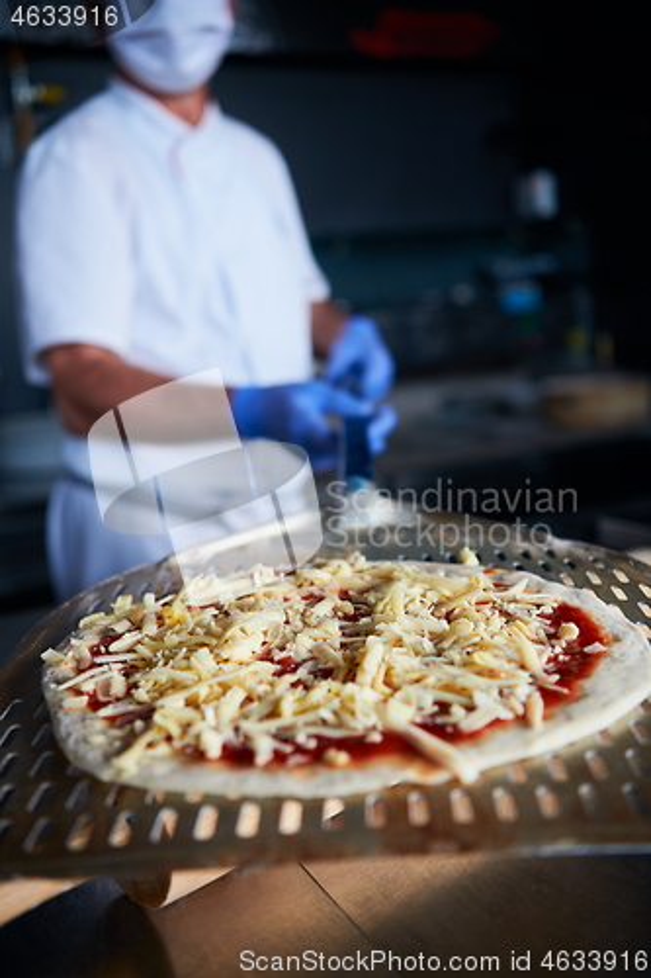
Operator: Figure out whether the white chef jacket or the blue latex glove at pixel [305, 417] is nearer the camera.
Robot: The blue latex glove
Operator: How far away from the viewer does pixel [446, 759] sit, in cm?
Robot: 80 cm
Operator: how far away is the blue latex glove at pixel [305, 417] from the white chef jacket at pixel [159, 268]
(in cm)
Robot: 34 cm
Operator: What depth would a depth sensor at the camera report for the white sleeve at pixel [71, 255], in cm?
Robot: 138 cm
